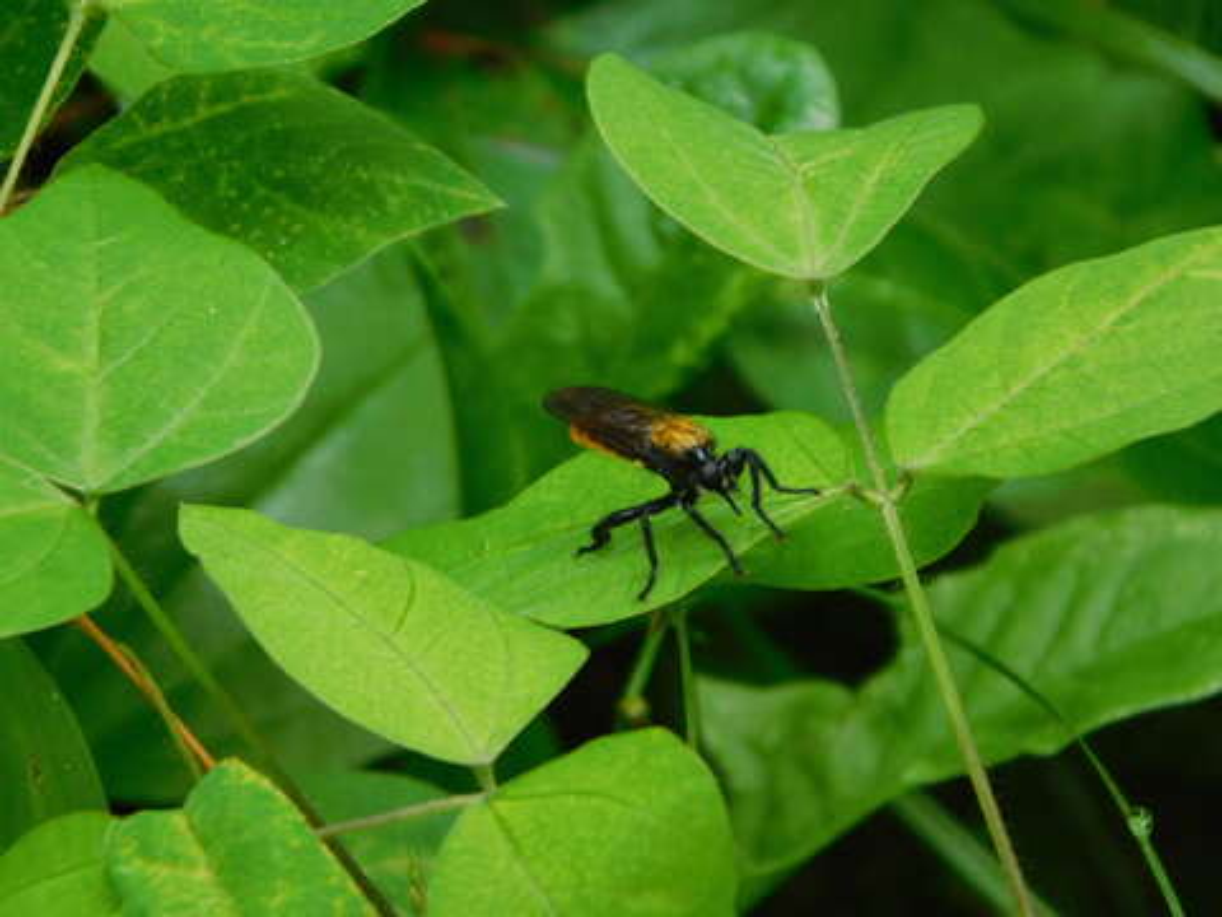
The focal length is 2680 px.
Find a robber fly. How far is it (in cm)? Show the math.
Pixel: (663, 459)
Edge pixels: (546, 398), (782, 536)
Apparent size = sqrt((782 - 546)^2 + (536 - 398)^2) = 273 px
True size: about 2.2 cm
Distance = focal length * true size / apparent size = 2680 * 2.2 / 273 = 21.6 cm
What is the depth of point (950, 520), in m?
0.211
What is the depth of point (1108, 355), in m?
0.204
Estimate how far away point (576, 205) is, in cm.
30.2
